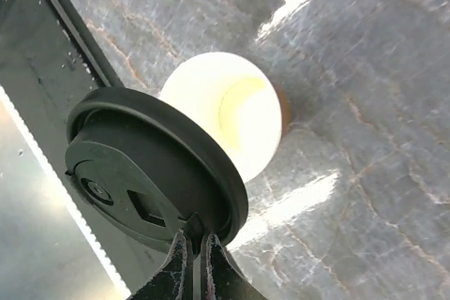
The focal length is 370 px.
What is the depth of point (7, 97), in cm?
43.5
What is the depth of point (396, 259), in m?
0.303
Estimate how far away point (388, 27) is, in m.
0.267
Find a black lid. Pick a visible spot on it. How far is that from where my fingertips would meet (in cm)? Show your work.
Where the fingertips would meet: pixel (198, 241), depth ≈ 14.9 cm
Black lid: pixel (142, 161), depth ≈ 13.0 cm
Forward = object depth - fingertip depth = 13.0 - 14.9 = -1.9 cm
Right of the fingertips ≈ -2.0 cm
Down from the fingertips ≈ -3.1 cm
Distance = √(forward² + right² + down²) = √((-1.9)² + (-2.0)² + (-3.1)²) = 4.1 cm
